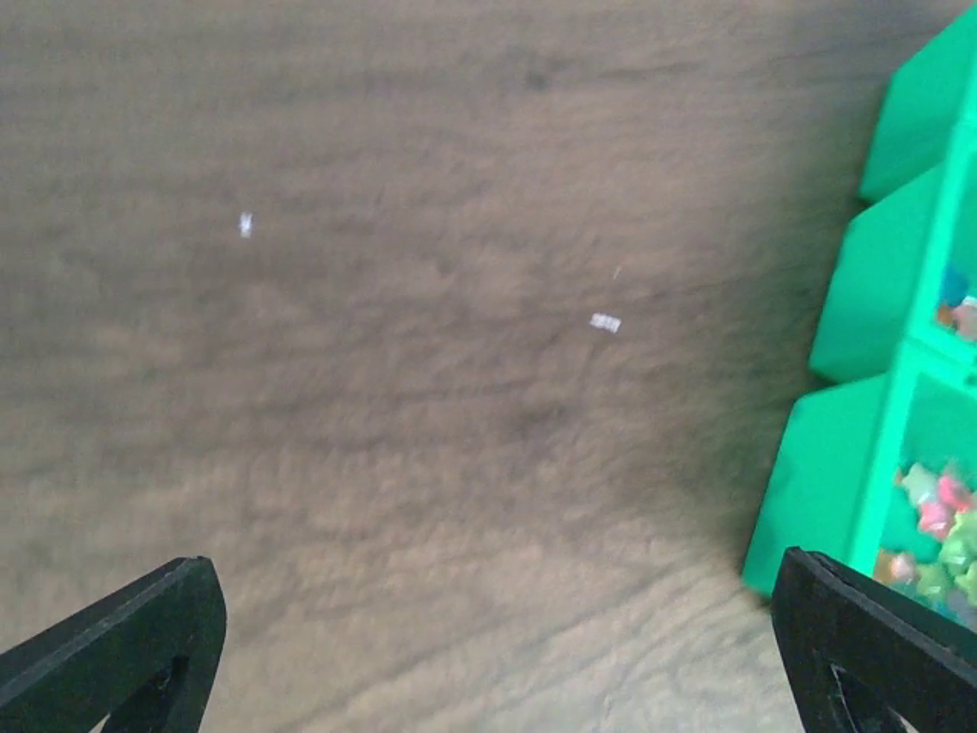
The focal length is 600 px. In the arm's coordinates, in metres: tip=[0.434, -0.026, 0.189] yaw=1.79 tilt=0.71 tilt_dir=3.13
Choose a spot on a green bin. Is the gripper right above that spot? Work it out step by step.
Green bin: pixel (931, 95)
Spot straight below the gripper: (422, 550)
Offset right in the picture: about 0.268 m
Offset up in the picture: about 0.234 m
Picture right, in the arm's axes = (cos(yaw), sin(yaw)) = (cos(1.79), sin(1.79)) = (-0.217, 0.976)
Picture up, in the arm's axes = (-sin(yaw), cos(yaw)) = (-0.976, -0.217)
Move = offset right * picture right + offset up * picture up = 0.268 * (-0.217, 0.976) + 0.234 * (-0.976, -0.217) = (-0.287, 0.211) m
New position = tip + move = (0.434, -0.026) + (-0.287, 0.211) = (0.147, 0.185) m
Distance to move = sqrt((-0.287)^2 + 0.211^2) = 0.356 m
Lined up (within 0.02 m)? 0.356 >= 0.02, so no
